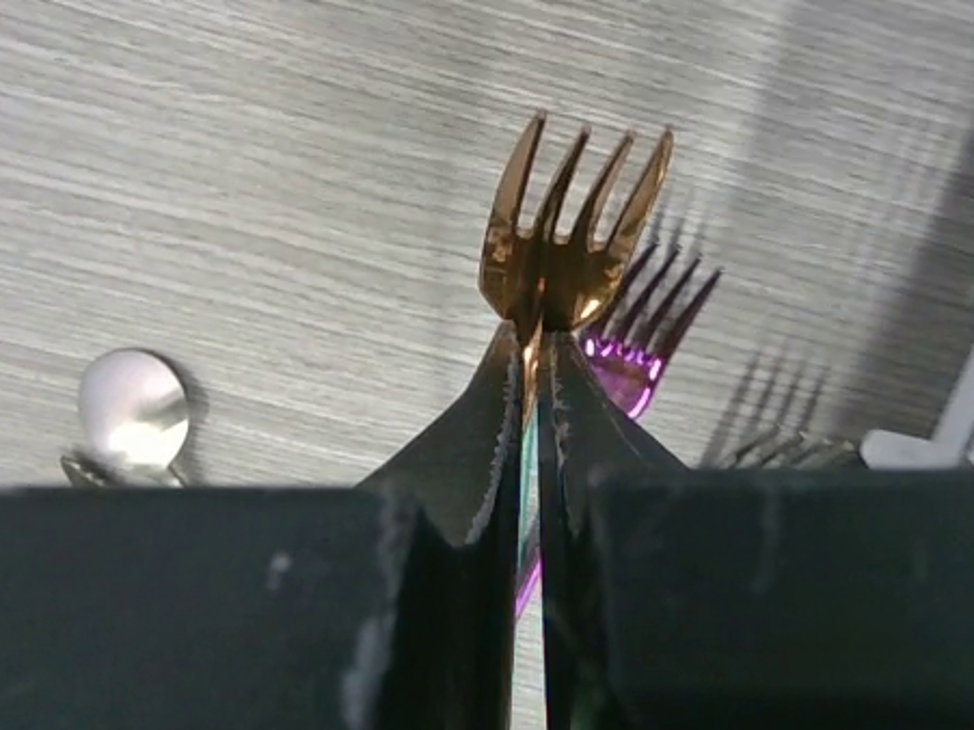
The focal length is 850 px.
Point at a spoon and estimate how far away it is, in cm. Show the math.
Pixel: (134, 409)
Edges: (80, 414), (188, 422)
Span in the image = sqrt((188 - 80)^2 + (422 - 414)^2) = 108 px
True span: about 2.8 cm
Depth = focal length * true span / span in the image = 850 * 2.8 / 108 = 22.0 cm
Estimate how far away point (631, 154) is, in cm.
20.0
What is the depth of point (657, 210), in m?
0.20
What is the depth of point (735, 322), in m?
0.21
